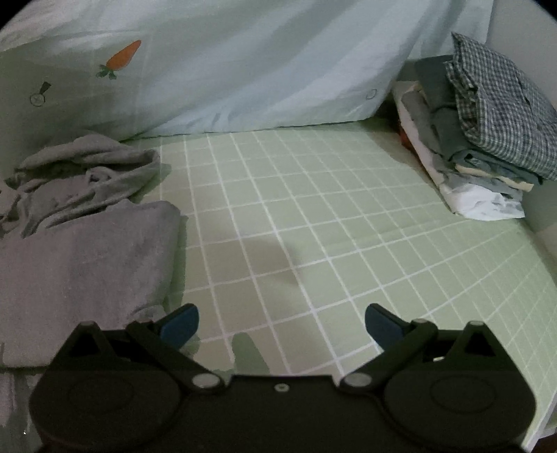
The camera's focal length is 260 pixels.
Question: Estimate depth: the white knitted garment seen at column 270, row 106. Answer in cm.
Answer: No white knitted garment in view.

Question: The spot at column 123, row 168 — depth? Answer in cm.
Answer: 28.7

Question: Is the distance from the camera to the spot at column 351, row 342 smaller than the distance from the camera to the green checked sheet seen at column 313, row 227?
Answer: Yes.

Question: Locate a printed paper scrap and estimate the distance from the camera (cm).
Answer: Not in the image.

